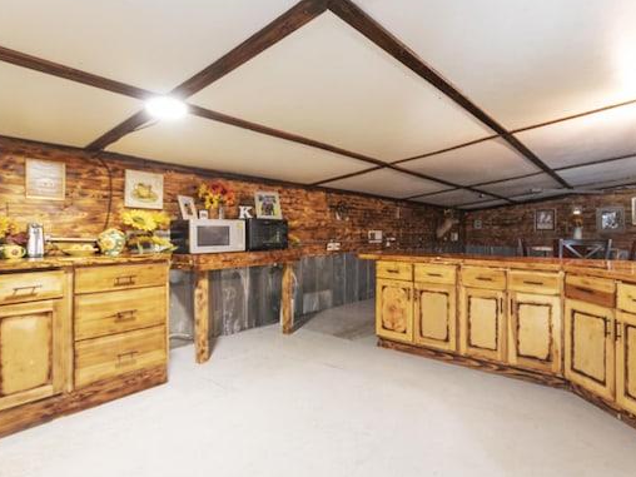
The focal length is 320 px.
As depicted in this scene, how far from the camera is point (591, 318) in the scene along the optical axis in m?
2.14

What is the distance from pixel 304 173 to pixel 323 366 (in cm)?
251

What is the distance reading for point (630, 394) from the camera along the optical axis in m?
1.88

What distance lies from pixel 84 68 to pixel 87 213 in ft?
5.95

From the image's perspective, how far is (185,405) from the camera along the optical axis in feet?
7.99

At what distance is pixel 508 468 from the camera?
5.29 feet

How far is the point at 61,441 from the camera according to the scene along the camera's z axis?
2.09 m

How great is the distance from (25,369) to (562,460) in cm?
327

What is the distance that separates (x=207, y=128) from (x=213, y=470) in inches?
95.3

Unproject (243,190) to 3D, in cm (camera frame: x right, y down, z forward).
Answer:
(-98, -65, 442)

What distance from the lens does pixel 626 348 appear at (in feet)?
6.26

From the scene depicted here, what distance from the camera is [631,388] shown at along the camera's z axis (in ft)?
6.16

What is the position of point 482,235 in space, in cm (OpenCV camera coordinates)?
(484, -8, 897)

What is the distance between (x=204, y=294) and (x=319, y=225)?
255 centimetres

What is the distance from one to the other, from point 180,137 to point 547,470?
3.50 meters

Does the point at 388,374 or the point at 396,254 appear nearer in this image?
the point at 388,374

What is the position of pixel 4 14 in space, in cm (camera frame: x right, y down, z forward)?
(-130, -94, 144)

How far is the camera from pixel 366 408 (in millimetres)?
2263

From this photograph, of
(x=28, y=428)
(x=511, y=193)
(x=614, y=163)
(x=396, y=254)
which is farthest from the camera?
(x=511, y=193)

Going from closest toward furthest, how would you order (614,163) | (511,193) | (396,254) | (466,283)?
(466,283), (396,254), (614,163), (511,193)

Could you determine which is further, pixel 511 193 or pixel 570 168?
pixel 511 193

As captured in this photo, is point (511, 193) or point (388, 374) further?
point (511, 193)

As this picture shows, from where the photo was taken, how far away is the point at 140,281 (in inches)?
107
